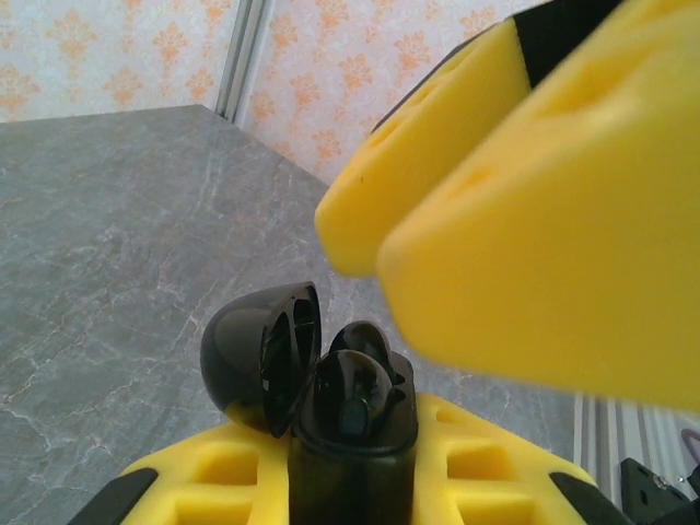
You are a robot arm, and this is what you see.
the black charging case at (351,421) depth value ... 6.5 centimetres
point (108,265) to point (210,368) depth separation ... 31.5 centimetres
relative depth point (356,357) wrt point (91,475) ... -17.9 centimetres
